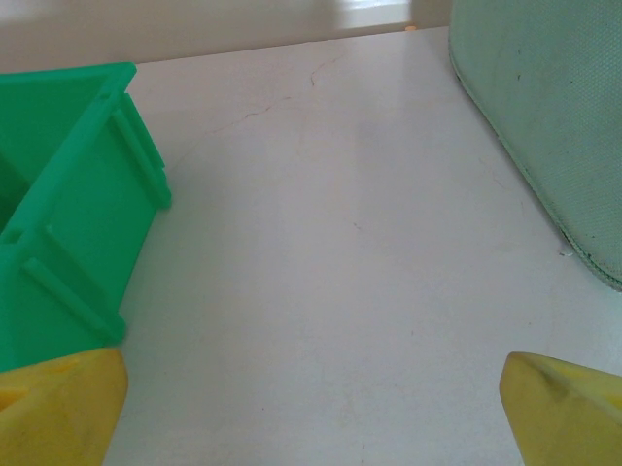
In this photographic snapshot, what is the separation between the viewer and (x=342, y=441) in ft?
0.480

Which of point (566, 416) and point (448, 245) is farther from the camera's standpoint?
point (448, 245)

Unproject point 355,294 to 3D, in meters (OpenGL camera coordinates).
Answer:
(0.023, -0.030, -0.187)

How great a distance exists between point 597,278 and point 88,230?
0.233 meters

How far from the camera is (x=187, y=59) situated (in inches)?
15.08

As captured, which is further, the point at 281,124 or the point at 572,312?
the point at 281,124

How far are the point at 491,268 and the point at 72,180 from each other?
7.59 inches

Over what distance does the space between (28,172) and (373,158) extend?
0.230 meters

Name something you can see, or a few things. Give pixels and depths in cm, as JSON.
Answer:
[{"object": "green container", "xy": [59, 214], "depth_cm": 14.4}, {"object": "large pale mint case", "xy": [555, 116], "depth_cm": 19.0}]

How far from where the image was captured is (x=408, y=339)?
0.170 meters

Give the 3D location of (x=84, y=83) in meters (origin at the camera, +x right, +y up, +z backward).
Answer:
(-0.122, 0.081, -0.205)

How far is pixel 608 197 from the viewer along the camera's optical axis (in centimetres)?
16.3

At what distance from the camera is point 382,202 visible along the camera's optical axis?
0.225 metres

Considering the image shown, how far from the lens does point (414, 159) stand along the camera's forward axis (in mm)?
247

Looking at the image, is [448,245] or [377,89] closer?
[448,245]

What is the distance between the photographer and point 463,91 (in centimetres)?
29.1

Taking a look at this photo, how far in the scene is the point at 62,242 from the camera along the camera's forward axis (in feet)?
0.465

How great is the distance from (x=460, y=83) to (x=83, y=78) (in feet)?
0.857
